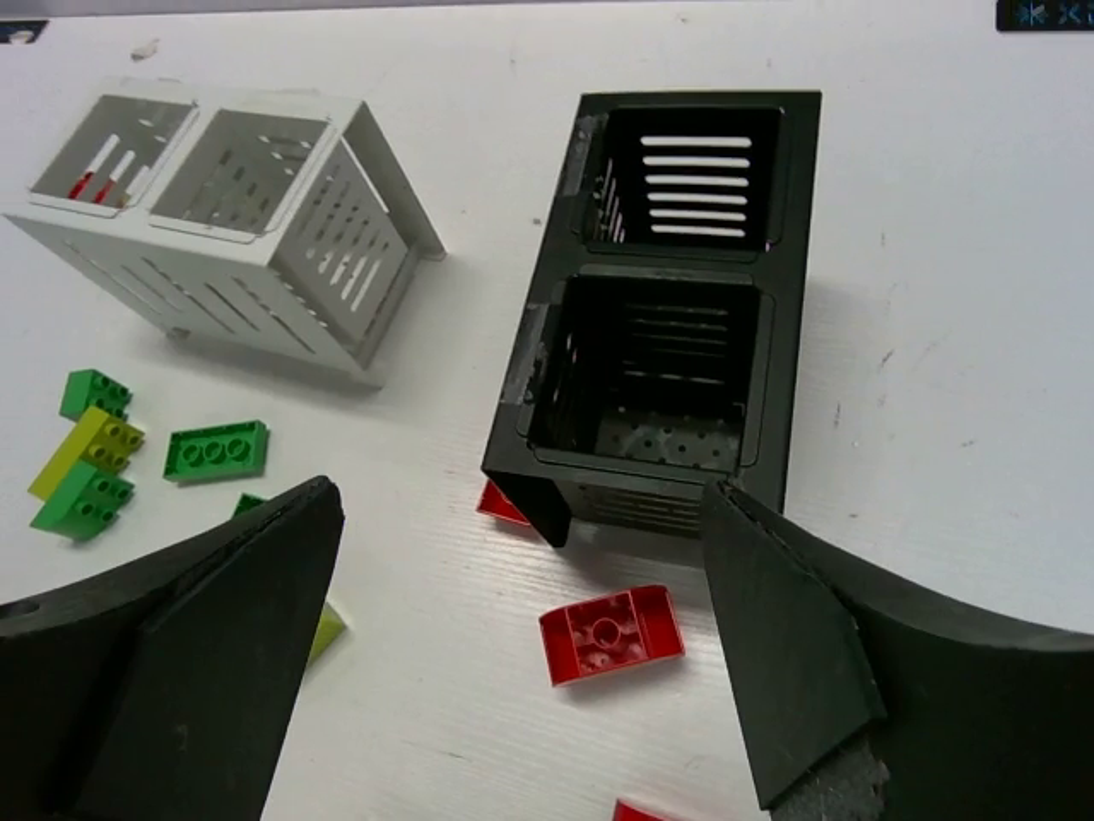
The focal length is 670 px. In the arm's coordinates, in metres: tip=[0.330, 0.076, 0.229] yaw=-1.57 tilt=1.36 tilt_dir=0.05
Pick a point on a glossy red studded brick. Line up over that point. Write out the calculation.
Glossy red studded brick: pixel (617, 631)
Spot straight below the gripper: (614, 629)
Offset right in the picture: about 0.002 m
Offset up in the picture: about -0.001 m
Picture right, in the arm's axes = (cos(yaw), sin(yaw)) = (cos(-1.57), sin(-1.57)) = (0.001, -1.000)
Picture up, in the arm's axes = (-sin(yaw), cos(yaw)) = (1.000, 0.001)
Move = offset right * picture right + offset up * picture up = 0.002 * (0.001, -1.000) + (-0.001) * (1.000, 0.001) = (-0.001, -0.002) m
New position = tip + move = (0.330, 0.076) + (-0.001, -0.002) = (0.329, 0.074) m
Length of the move = sqrt((-0.001)^2 + (-0.002)^2) = 0.002 m
Already lined up (within 0.02 m)? 0.002 < 0.02, so yes
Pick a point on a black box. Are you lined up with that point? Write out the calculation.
Black box: pixel (652, 375)
Spot straight below the gripper: (614, 629)
Offset right in the picture: about 0.025 m
Offset up in the picture: about 0.121 m
Picture right, in the arm's axes = (cos(yaw), sin(yaw)) = (cos(-1.57), sin(-1.57)) = (0.001, -1.000)
Picture up, in the arm's axes = (-sin(yaw), cos(yaw)) = (1.000, 0.001)
Move = offset right * picture right + offset up * picture up = 0.025 * (0.001, -1.000) + 0.121 * (1.000, 0.001) = (0.121, -0.025) m
New position = tip + move = (0.330, 0.076) + (0.121, -0.025) = (0.451, 0.051) m
Length of the move = sqrt(0.121^2 + (-0.025)^2) = 0.124 m
Lined up (within 0.02 m)? 0.124 >= 0.02, so no
